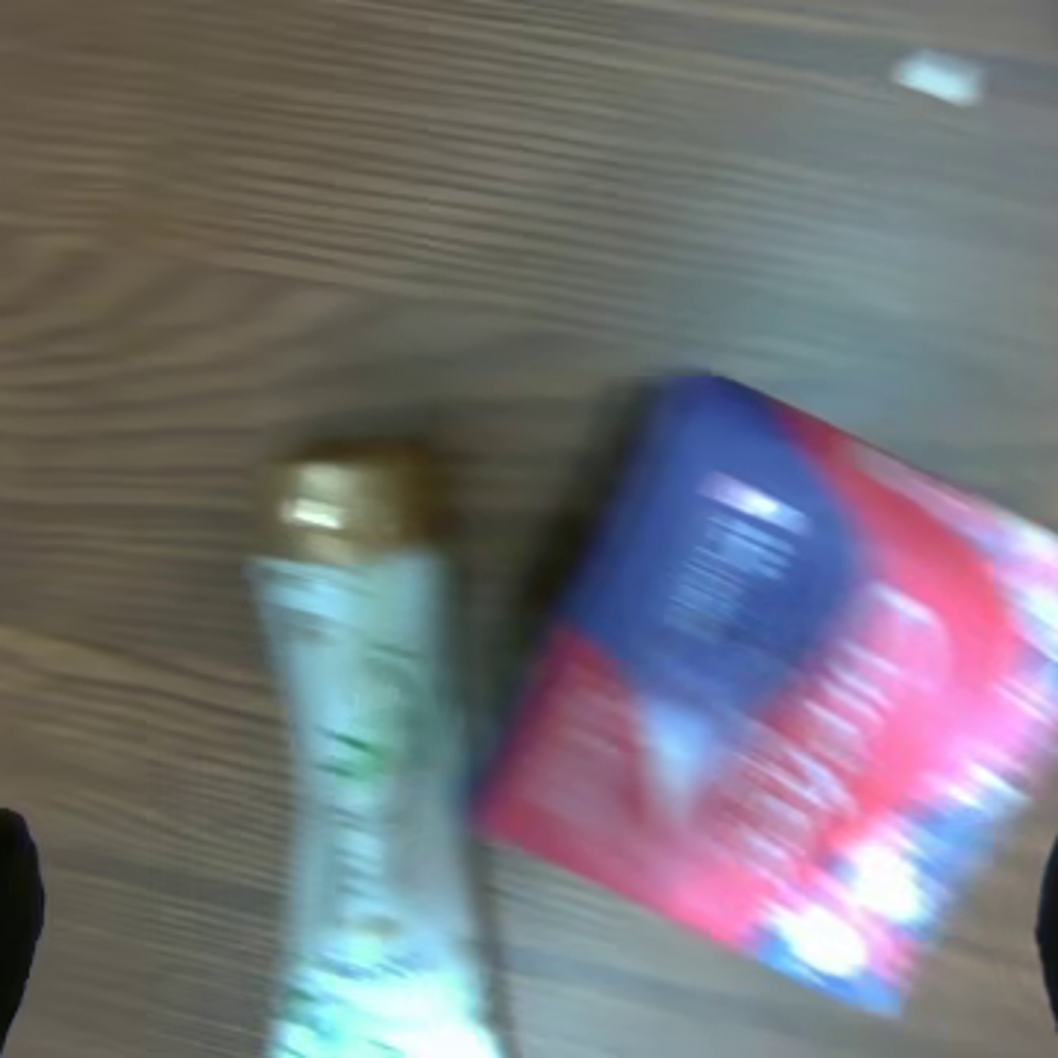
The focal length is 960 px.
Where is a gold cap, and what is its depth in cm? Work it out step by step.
Position in the image: (351, 509)
Edge pixels: (268, 502), (433, 502)
Span in pixels = 433 - 268 = 165 px
Physical span: about 4.2 cm
Distance = focal length * physical span / span in pixels = 960 * 4.2 / 165 = 24.4 cm
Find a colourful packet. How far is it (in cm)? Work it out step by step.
Position in the image: (833, 650)
Edge pixels: (702, 934), (918, 470)
Span in pixels = sqrt((918 - 702)^2 + (934 - 470)^2) = 512 px
Physical span: about 12.6 cm
Distance = focal length * physical span / span in pixels = 960 * 12.6 / 512 = 23.6 cm
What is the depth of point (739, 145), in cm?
26.8
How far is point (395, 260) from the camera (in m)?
0.281
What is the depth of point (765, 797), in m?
0.231
